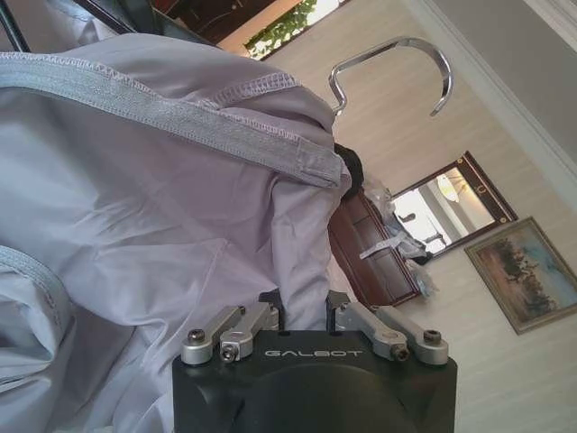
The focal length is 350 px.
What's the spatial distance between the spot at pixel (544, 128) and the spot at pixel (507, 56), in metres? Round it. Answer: They're about 0.72 m apart.
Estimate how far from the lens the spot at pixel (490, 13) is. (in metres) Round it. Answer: I'd estimate 2.91 m.
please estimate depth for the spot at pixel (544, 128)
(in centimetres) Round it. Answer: Maybe 309 cm.
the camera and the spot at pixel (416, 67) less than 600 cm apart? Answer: Yep.
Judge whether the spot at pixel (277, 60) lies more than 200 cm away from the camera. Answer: Yep.
